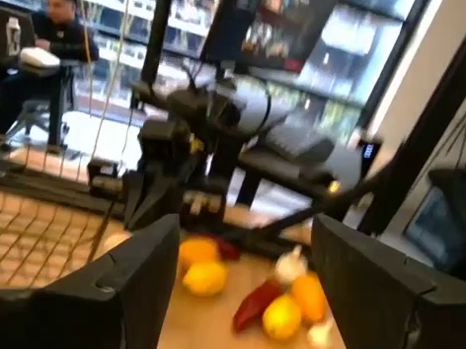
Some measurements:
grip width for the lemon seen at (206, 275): 6.3 centimeters
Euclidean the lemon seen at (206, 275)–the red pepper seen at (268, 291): 9.6 centimeters
